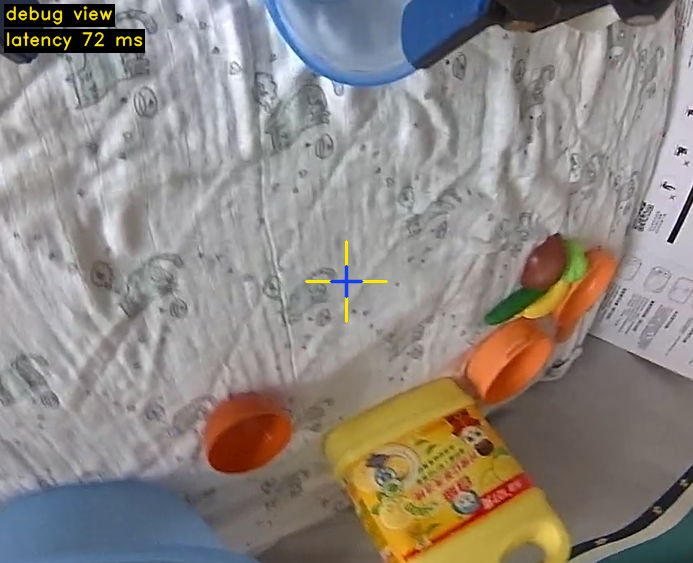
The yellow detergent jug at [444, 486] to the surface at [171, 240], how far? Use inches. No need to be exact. It comes to 13 in.
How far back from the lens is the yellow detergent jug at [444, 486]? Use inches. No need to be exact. It's 18 in away.
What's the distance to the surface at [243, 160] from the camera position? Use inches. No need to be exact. I'd estimate 11 in.
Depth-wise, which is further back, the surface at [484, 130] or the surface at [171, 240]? I'd go with the surface at [484, 130].
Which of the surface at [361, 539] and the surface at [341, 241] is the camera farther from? The surface at [361, 539].
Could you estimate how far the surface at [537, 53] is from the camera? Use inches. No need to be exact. Roughly 13 in.
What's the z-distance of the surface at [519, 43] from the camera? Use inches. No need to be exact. The camera is 13 in from the surface at [519, 43].
